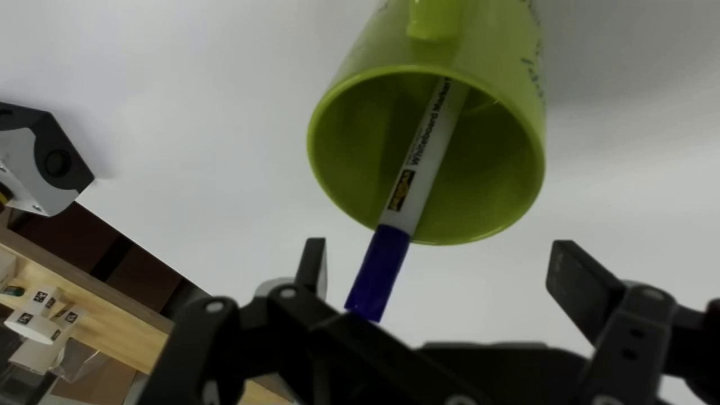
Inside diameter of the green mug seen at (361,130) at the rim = 0.080 m
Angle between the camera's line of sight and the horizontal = 39°
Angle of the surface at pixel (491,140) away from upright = 1°
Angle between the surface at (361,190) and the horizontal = 90°
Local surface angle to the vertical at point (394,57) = 2°
